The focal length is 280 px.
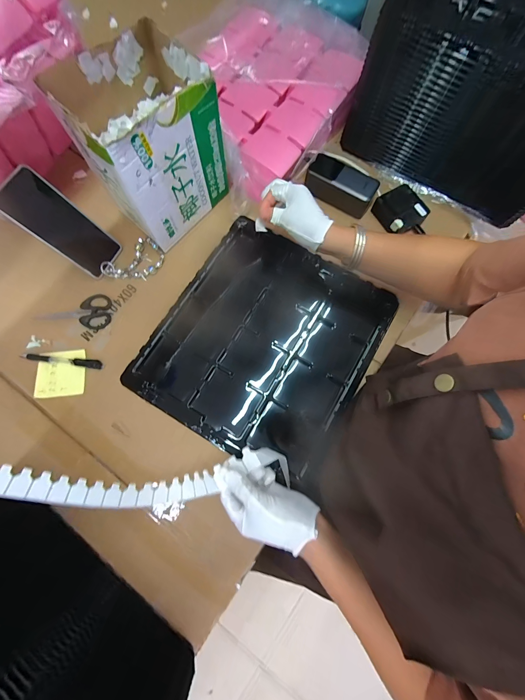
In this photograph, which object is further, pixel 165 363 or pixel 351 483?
pixel 165 363

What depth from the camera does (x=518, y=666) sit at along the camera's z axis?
0.553ft

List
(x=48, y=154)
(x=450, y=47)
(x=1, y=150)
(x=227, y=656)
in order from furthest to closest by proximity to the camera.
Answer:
1. (x=227, y=656)
2. (x=48, y=154)
3. (x=1, y=150)
4. (x=450, y=47)

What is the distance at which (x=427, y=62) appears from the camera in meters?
0.412

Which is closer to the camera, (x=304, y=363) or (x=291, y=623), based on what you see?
(x=304, y=363)

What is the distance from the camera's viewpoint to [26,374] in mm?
470

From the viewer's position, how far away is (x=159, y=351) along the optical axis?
47.1cm

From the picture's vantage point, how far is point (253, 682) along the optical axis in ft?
3.631

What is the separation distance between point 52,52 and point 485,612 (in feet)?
2.817

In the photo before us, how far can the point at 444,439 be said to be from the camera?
25.2cm

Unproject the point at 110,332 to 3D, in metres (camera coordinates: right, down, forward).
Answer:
(-0.261, -0.031, 0.484)

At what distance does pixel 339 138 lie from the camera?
1.940 ft

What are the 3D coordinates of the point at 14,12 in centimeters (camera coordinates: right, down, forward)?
(-36.4, -49.6, 41.5)

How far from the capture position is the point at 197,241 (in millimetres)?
524

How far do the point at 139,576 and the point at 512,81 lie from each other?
85.6cm

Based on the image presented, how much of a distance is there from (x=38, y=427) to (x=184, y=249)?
1.246 feet

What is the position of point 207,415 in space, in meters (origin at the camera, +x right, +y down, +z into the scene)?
(-0.089, 0.106, 0.454)

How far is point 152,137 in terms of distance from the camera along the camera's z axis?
0.360 metres

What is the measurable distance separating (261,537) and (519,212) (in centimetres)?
68.2

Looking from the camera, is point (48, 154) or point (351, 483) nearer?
point (351, 483)

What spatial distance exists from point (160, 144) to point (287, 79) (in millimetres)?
342

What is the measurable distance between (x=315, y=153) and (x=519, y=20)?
0.312m

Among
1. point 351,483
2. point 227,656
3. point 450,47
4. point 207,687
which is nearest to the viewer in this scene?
point 351,483
